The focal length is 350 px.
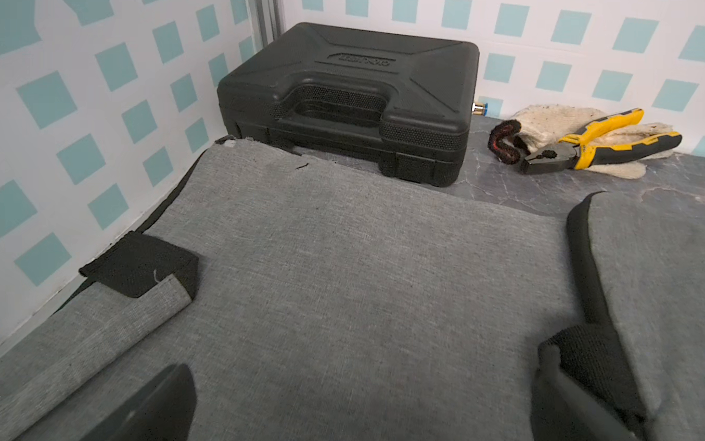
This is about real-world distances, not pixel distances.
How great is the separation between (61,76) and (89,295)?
0.173 meters

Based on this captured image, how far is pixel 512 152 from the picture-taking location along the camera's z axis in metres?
0.335

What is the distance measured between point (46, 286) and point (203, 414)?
22.8 centimetres

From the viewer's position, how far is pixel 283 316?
199 millimetres

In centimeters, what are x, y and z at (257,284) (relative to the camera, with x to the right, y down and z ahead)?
(-5.6, 3.5, 21.3)

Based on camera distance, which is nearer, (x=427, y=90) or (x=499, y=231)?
(x=499, y=231)

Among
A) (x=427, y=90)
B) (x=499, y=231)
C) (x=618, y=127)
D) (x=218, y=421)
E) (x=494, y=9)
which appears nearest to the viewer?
(x=218, y=421)

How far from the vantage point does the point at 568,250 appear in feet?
0.744

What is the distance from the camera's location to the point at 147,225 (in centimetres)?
26.5

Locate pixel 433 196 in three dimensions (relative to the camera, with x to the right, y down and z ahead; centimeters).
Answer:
(6.2, -1.8, 26.2)

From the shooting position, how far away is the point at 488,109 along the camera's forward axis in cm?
44.9

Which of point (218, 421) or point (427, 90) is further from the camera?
point (427, 90)

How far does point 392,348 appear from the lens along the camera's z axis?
0.187 m

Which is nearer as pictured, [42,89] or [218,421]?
[218,421]

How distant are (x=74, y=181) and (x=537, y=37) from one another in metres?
0.487

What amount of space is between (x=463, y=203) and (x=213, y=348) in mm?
185

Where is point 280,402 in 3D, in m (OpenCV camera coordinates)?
(-0.034, 0.079, 0.171)

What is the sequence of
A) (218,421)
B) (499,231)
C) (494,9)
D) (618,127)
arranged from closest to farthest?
1. (218,421)
2. (499,231)
3. (618,127)
4. (494,9)

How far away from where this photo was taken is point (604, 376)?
0.524 ft

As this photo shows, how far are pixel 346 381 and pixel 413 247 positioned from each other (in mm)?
89

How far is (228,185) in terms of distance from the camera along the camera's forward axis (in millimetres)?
277

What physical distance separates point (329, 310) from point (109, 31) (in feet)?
0.959

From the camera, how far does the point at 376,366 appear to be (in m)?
0.182
